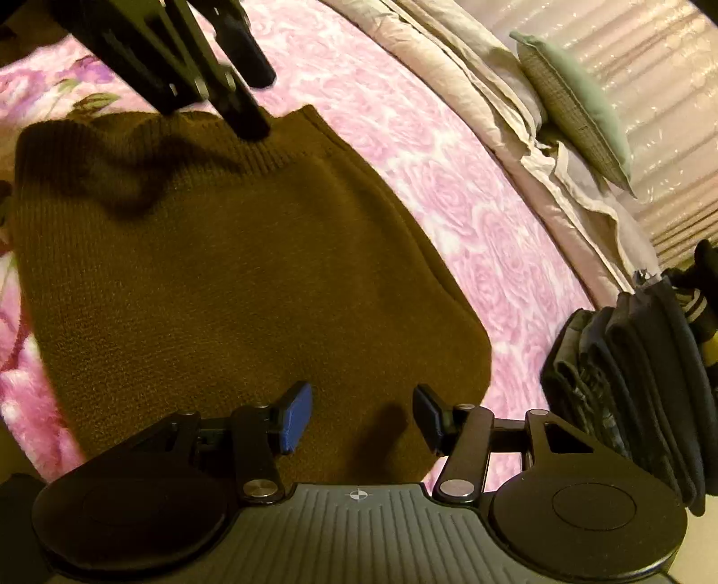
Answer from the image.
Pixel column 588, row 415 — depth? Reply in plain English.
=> Pixel column 588, row 415 sits about 0.326 m away.
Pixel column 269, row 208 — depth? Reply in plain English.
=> Pixel column 269, row 208 sits about 0.191 m away.
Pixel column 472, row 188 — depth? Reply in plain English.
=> Pixel column 472, row 188 sits about 0.463 m away.
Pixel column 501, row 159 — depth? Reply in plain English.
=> Pixel column 501, row 159 sits about 0.598 m away.
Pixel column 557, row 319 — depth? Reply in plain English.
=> Pixel column 557, row 319 sits about 0.480 m away.
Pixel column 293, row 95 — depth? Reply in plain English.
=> Pixel column 293, row 95 sits about 0.300 m away.
